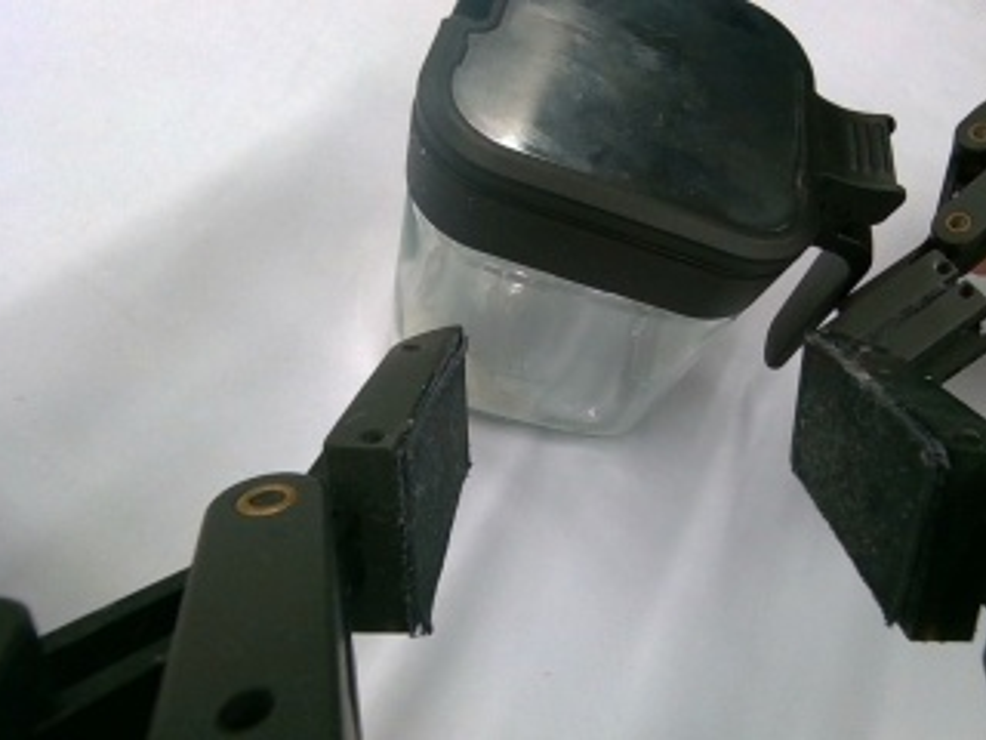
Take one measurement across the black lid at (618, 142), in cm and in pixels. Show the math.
True size ≈ 7.8 cm
Edges: (414, 111), (819, 174)
Size in pixels = √((819 - 414)² + (174 - 111)²) = 410 px
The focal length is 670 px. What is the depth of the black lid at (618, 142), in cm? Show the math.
Distance = focal length · true size / size in pixels = 670 · 7.8 / 410 = 12.7 cm
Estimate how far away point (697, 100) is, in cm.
12.9
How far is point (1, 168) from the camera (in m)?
0.17
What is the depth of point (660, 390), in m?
0.17
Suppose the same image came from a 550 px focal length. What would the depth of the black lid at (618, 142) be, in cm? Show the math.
Distance = focal length · true size / size in pixels = 550 · 7.8 / 410 = 10.5 cm
